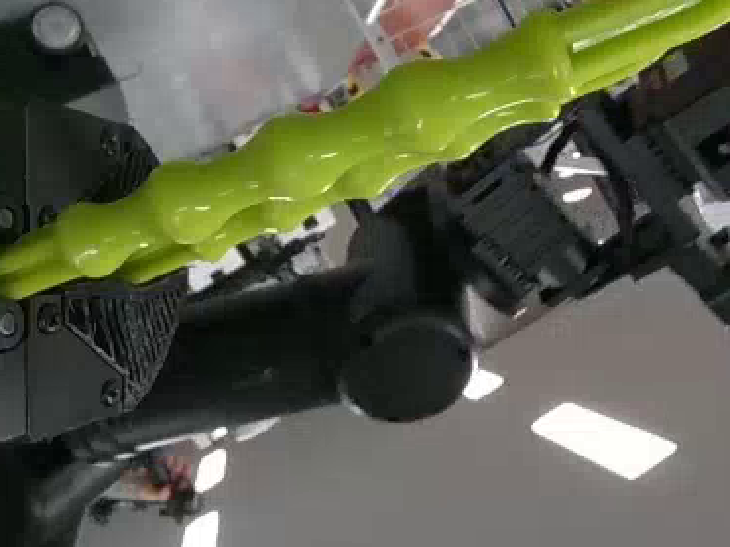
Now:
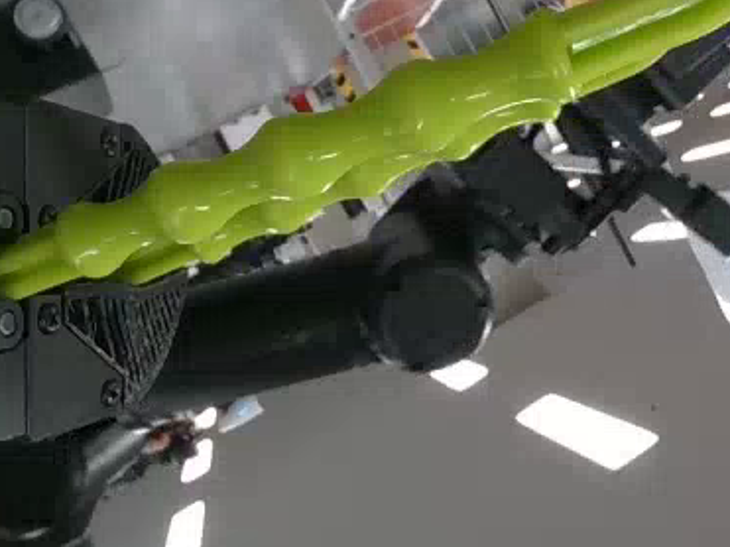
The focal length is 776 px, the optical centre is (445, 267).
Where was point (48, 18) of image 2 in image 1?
[66, 28]
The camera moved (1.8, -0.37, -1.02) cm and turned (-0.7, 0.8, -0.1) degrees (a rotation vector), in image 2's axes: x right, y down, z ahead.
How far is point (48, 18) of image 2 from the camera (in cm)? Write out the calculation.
Same point in image 1: (66, 28)
Lens distortion: small
With the camera's turn undone = (66, 28) rotated by (0.7, -0.8, 0.1) degrees = (51, 15)
Parallax in x = 51 - 48 = 3 px, too small to triangulate
Depth by eye ≈ 256.4 cm
